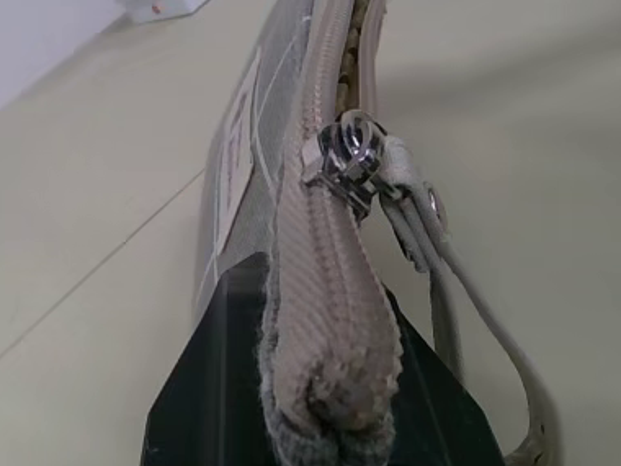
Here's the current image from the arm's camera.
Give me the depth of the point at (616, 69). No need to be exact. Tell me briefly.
The point at (616, 69) has a depth from the camera of 9 inches.

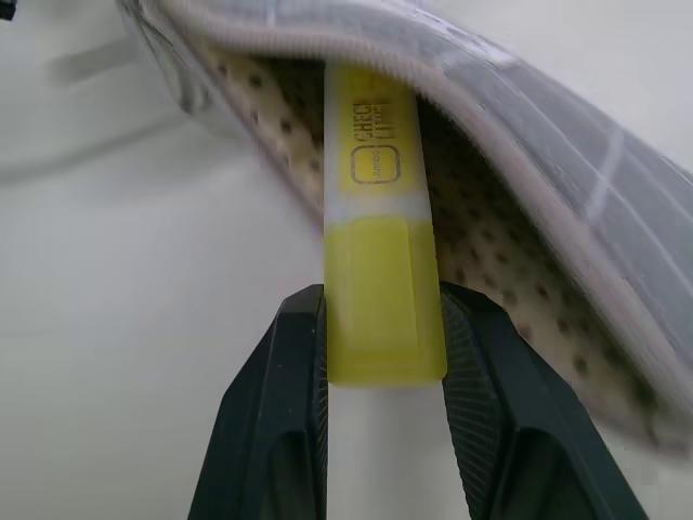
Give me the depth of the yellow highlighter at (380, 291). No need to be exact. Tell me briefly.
The yellow highlighter at (380, 291) has a depth from the camera of 3 inches.

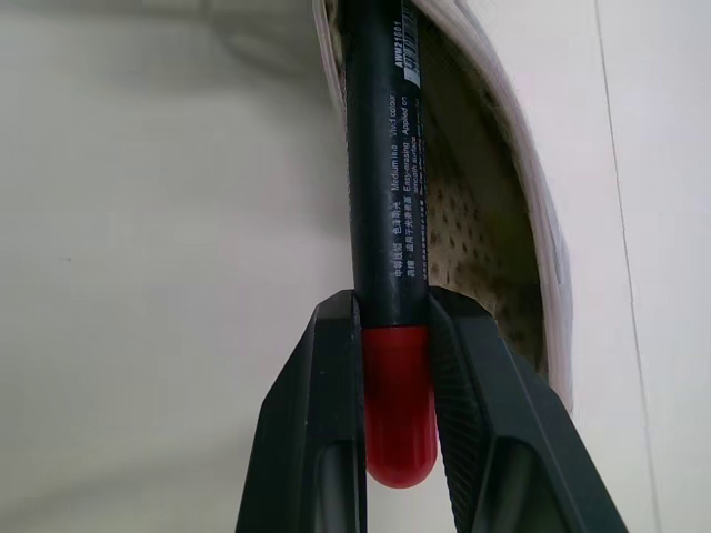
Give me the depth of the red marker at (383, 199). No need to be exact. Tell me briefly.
The red marker at (383, 199) has a depth from the camera of 4 inches.

